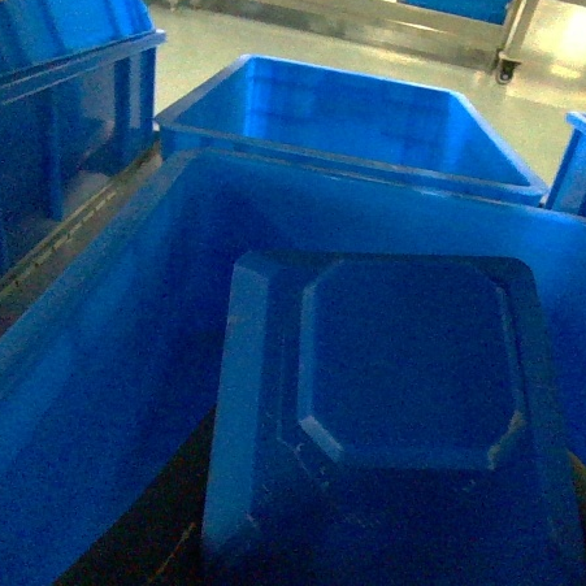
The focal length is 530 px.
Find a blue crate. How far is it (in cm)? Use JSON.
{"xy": [268, 105], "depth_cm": 77.9}
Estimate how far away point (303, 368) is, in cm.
6.5
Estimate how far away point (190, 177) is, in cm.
35.4
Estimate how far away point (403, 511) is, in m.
0.061
